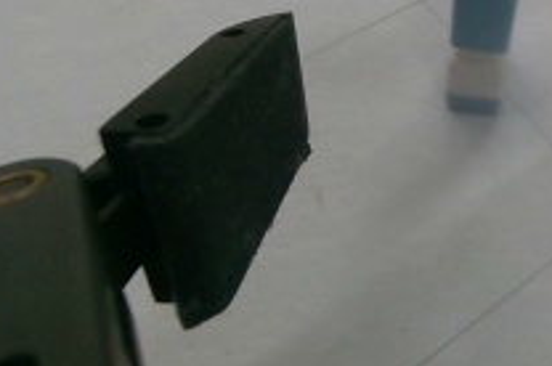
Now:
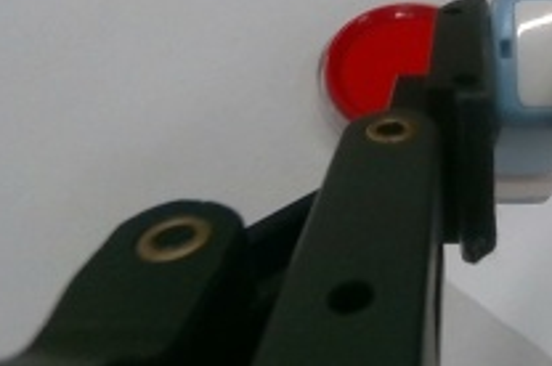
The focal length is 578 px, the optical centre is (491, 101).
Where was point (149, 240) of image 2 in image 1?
on the gripper
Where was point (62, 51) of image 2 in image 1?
out of view
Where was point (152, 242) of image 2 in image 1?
on the gripper
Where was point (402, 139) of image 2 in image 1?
on the gripper
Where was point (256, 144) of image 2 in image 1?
out of view
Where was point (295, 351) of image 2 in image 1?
on the gripper
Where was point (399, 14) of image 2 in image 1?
out of view
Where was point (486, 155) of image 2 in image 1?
on the gripper
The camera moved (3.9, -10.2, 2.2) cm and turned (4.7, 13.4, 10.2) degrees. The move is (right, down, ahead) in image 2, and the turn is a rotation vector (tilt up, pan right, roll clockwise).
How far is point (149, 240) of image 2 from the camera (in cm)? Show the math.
Match in image 1: it moves with the camera, so can't triangulate
Estimated depth ≈ 6.0 cm
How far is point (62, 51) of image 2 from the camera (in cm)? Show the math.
Match in image 1: out of view, so can't triangulate
Estimated depth ≈ 23.6 cm
